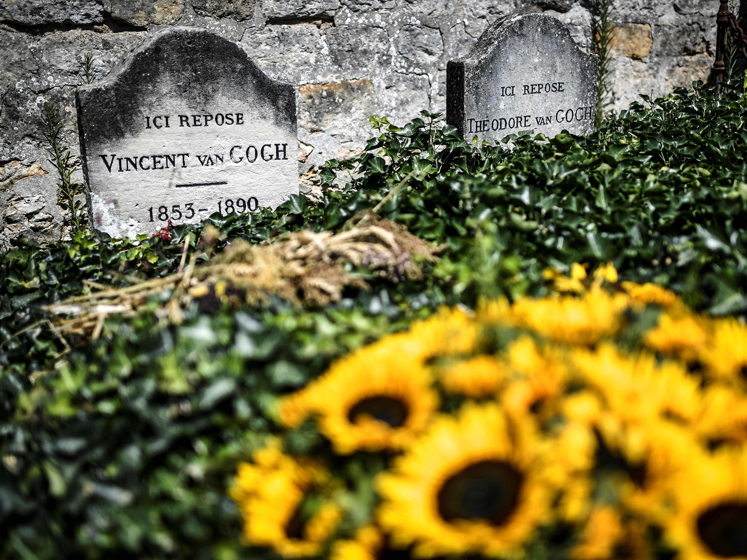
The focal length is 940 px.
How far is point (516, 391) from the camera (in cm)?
90.9
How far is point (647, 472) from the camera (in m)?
0.867
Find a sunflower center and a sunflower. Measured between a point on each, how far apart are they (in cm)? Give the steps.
Sunflower center: pixel (481, 493), depth: about 87.0 cm
Sunflower: pixel (368, 401), depth: about 94.5 cm
Gap across the image: about 12.9 cm
Depth gap = 94.5 - 87.0 = 7.5 cm
Distance = sqrt(gap across the image^2 + depth gap^2) = sqrt(12.9^2 + 7.5^2) = 14.9 cm
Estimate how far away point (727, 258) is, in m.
1.236
